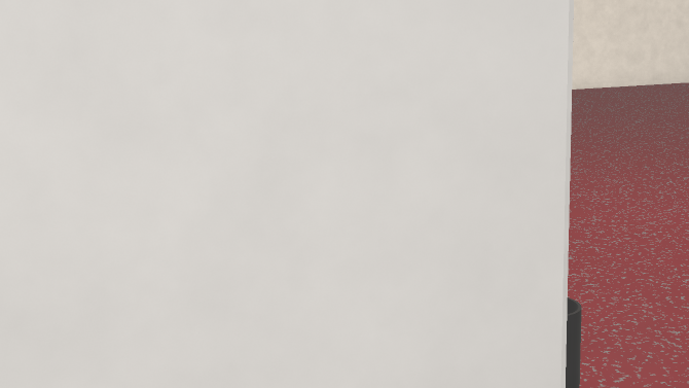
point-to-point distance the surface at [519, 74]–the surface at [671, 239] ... 108.9 centimetres
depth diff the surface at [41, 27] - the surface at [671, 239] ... -105.3 centimetres
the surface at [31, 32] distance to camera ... 50.4 centimetres
